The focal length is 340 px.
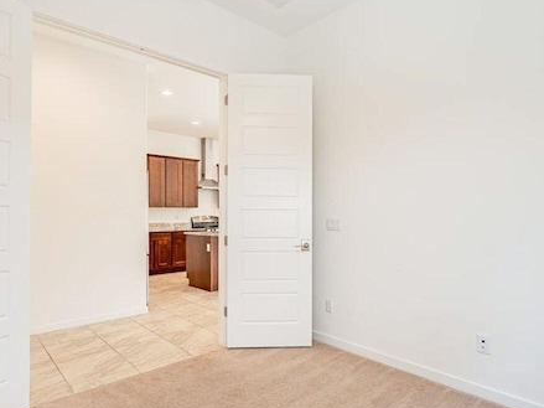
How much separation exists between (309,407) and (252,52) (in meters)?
3.00

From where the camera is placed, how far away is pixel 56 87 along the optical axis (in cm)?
342

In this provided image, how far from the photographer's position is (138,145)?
4.04 metres

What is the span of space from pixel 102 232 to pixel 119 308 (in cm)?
90

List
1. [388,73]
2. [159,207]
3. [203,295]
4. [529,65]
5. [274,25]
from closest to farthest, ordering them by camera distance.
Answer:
[529,65] → [388,73] → [274,25] → [203,295] → [159,207]

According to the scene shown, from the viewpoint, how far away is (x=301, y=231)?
3.09m

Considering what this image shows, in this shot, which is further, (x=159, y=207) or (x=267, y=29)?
(x=159, y=207)

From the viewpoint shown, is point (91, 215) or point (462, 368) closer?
point (462, 368)

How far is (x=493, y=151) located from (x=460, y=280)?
87 cm

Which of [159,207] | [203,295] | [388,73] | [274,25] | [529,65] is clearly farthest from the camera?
[159,207]

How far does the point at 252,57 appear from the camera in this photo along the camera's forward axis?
3.33m

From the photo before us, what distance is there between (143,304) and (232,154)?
2282 millimetres

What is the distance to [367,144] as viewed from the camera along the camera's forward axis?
2934mm

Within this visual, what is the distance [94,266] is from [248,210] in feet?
6.49

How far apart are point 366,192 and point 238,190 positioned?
108cm

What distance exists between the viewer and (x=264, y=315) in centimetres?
303

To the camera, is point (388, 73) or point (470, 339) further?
point (388, 73)

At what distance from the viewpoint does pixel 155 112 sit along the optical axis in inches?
240

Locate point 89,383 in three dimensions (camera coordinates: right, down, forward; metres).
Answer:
(-1.29, 1.27, 2.30)

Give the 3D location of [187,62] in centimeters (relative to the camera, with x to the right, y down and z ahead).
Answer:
(-71, -118, 284)

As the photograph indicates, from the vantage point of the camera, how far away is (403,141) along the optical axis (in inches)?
107

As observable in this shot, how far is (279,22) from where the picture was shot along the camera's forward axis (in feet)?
11.0

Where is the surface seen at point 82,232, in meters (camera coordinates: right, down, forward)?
(-2.08, 0.31, 3.58)
